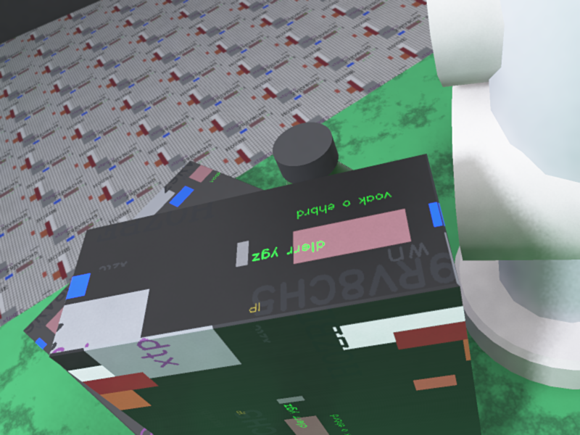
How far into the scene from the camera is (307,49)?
2.254m

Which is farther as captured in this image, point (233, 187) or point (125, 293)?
point (233, 187)

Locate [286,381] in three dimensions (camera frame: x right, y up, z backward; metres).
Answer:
(-0.001, -0.065, -0.223)

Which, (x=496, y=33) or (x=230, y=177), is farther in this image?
(x=230, y=177)

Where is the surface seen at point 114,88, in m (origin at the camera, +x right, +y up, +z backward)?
(-0.785, 0.580, -2.524)

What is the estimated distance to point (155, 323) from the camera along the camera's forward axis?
7.85 inches

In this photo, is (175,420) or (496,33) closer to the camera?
(496,33)

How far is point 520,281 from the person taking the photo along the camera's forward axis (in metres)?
0.338

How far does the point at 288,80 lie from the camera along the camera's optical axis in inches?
84.80

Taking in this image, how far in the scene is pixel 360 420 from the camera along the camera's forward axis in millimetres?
254

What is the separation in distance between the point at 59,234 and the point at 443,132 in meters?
1.740

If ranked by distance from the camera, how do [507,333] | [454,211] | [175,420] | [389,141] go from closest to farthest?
[175,420]
[507,333]
[454,211]
[389,141]

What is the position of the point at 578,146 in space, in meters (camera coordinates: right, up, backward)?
(0.118, 0.029, -0.230)

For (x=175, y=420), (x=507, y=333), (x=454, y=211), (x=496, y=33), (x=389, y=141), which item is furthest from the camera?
(x=389, y=141)

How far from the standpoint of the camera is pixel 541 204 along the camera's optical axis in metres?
0.256

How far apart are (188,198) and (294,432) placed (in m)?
0.263

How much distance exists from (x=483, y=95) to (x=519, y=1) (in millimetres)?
79

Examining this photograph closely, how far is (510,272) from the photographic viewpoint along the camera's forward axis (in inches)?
13.52

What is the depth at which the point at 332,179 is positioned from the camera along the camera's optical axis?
0.718 ft

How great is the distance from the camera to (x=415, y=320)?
0.189m

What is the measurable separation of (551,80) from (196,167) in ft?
1.142

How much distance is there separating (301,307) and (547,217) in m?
0.140

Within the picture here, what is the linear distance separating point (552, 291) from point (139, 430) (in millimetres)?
263
